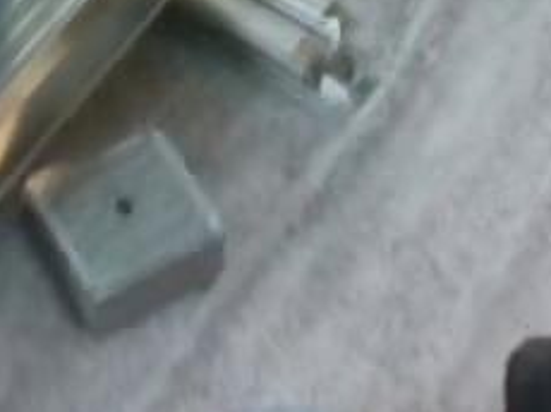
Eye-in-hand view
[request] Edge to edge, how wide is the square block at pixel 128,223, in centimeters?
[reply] About 4.3 centimeters, judging by the image.
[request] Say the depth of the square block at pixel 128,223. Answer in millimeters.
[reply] Roughly 378 millimeters.
